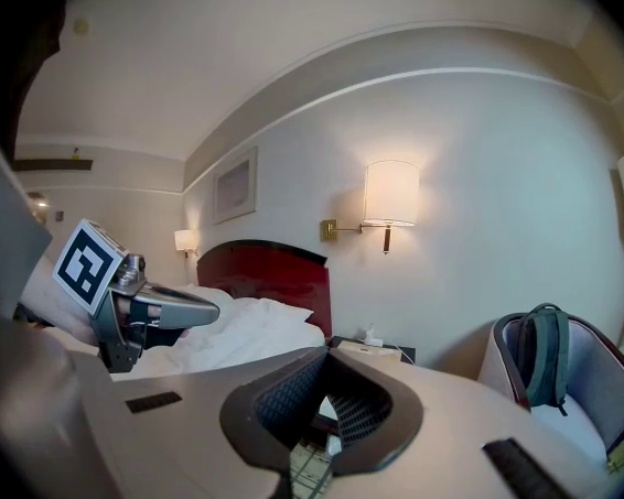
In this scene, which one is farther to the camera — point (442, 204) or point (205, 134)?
point (205, 134)

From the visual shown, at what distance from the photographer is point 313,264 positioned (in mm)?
1080

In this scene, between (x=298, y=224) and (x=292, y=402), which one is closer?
(x=292, y=402)

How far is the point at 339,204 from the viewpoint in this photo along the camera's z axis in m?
0.99

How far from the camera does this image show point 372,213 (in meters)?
0.68

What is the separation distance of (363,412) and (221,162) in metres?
2.30

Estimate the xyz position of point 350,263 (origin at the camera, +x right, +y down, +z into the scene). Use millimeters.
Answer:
(224, 84, 962)

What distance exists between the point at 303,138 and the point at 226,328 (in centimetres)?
131.4

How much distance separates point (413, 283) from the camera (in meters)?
0.77

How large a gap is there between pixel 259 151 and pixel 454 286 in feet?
5.72

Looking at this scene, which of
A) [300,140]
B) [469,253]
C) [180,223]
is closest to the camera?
[469,253]

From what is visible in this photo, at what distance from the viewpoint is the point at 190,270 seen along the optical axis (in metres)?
2.33

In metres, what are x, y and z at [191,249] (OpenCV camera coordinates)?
(-1.733, -0.027, 2.142)

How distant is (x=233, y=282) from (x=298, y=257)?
0.88 m

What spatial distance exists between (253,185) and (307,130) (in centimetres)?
64.6

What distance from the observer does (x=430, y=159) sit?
2.303 feet

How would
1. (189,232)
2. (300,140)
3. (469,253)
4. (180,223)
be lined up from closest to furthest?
(469,253)
(300,140)
(189,232)
(180,223)

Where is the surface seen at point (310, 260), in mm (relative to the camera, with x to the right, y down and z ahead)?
(-12, 72, 1093)

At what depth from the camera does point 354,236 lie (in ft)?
3.09

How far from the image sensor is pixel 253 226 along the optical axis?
1415 mm

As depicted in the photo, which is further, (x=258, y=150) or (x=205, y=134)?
(x=205, y=134)

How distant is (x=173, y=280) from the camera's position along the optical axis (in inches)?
92.04

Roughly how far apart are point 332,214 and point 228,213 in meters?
1.17
